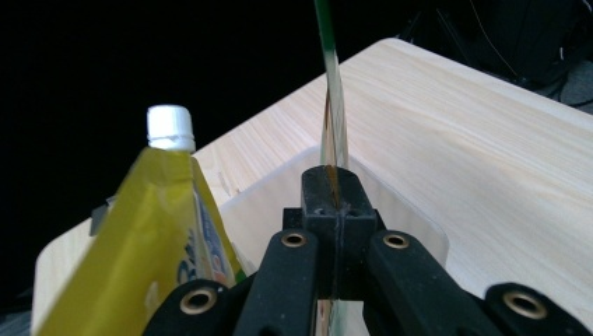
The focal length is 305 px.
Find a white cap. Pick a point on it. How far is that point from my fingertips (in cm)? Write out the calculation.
Where the fingertips would meet: at (320, 185), depth ≈ 11.2 cm
White cap: at (170, 126), depth ≈ 14.2 cm
Forward = object depth − fingertip depth = 14.2 − 11.2 = 3.0 cm
Right of the fingertips ≈ -6.8 cm
Down from the fingertips ≈ -2.6 cm
Straight-line distance = √(forward² + right² + down²) = √(3.0² + (-6.8)² + (-2.6)²) = 7.9 cm
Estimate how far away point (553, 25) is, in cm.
99.0
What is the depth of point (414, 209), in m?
0.20
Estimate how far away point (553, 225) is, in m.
0.25
